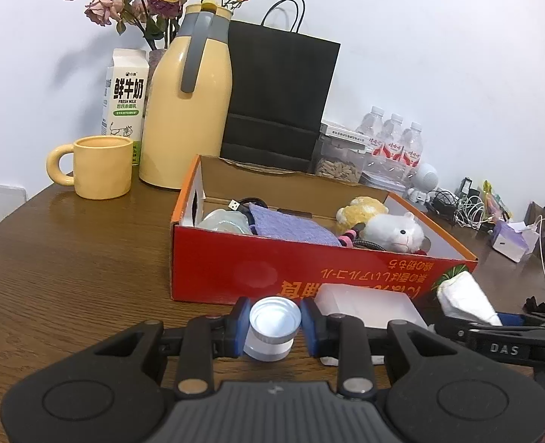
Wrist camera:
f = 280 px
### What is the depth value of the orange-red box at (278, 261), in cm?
About 20.9 cm.

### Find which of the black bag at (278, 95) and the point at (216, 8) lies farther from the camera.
The black bag at (278, 95).

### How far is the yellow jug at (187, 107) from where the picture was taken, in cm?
About 38.1 cm.

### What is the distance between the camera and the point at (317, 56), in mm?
About 492 mm.

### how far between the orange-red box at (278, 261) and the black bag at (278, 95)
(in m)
About 0.426 m.

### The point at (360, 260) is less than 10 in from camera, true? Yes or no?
Yes.

